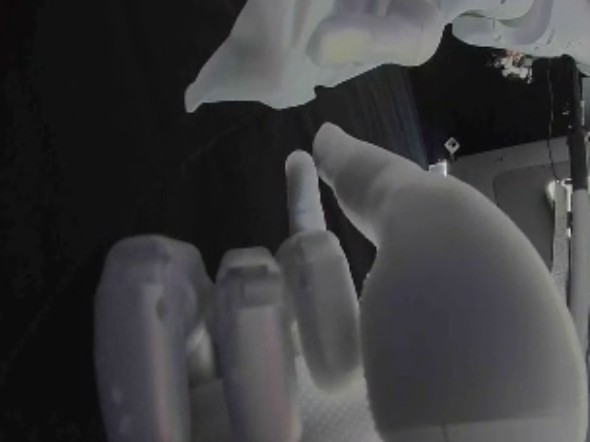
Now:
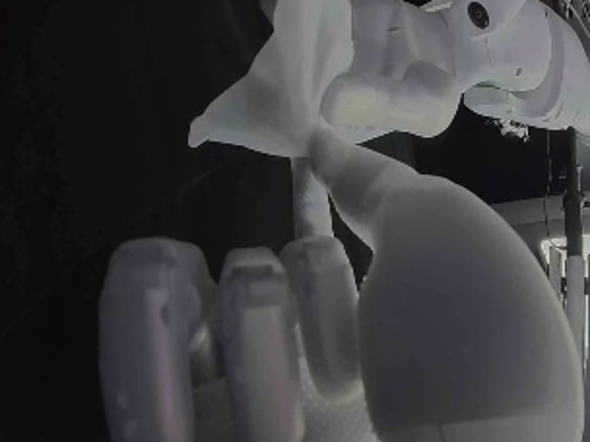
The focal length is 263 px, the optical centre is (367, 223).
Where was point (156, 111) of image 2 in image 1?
[149, 87]
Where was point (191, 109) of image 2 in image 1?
[183, 79]
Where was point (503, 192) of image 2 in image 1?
[506, 135]
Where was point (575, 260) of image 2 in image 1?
[580, 194]
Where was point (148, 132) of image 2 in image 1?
[144, 109]
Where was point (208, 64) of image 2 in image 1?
[198, 33]
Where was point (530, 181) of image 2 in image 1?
[534, 122]
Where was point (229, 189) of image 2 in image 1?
[230, 152]
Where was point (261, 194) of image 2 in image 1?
[261, 154]
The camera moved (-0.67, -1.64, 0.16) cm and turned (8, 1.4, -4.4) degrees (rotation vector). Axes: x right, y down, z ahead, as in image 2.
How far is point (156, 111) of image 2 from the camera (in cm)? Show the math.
Match in image 1: (149, 87)
Lens distortion: too large to triangulate
Depth by eye: about 43.6 cm
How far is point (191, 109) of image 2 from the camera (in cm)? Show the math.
Match in image 1: (183, 79)
Lens distortion: too large to triangulate
Depth by eye: about 52.2 cm
